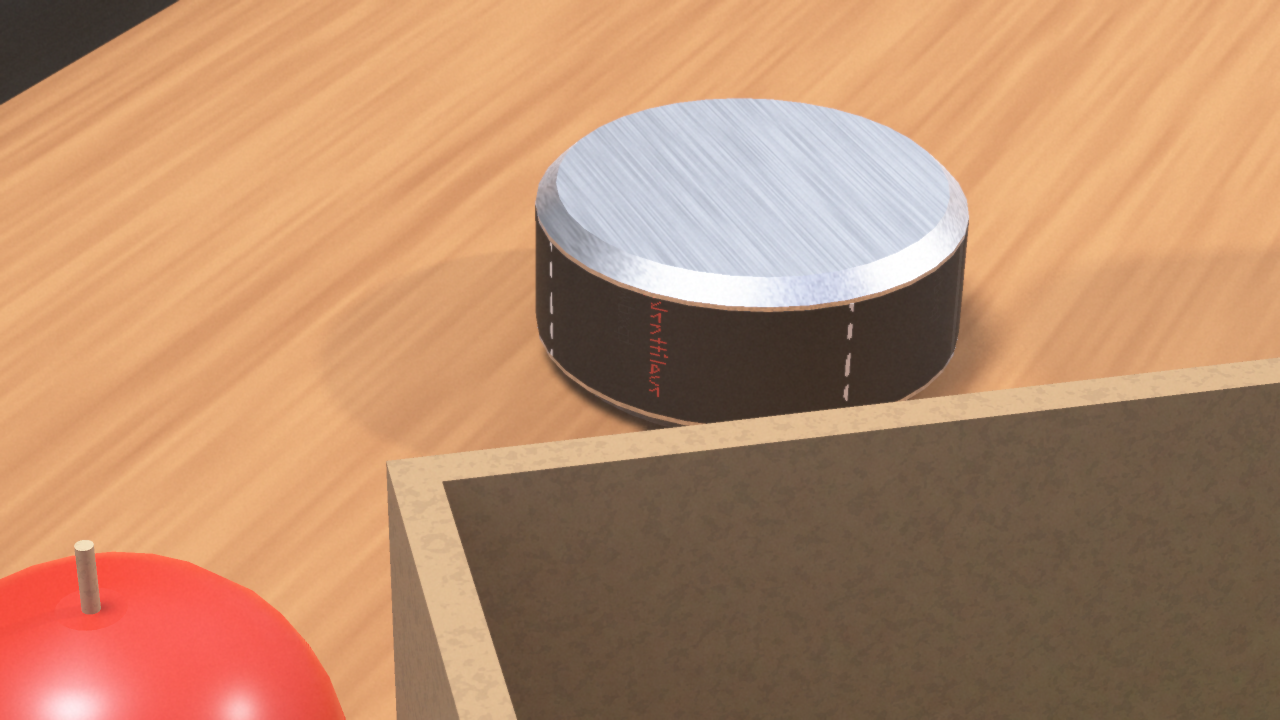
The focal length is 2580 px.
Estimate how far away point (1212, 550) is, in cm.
28.9
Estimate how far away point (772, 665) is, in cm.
28.3
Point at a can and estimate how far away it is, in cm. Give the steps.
Position in the image: (748, 262)
Endpoints: (536, 281), (967, 231)
Span in the image = sqrt((967 - 536)**2 + (281 - 231)**2) = 434 px
Actual span ~ 8.4 cm
Distance = focal length * actual span / span in the image = 2580 * 8.4 / 434 = 49.9 cm
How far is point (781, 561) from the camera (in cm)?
27.6
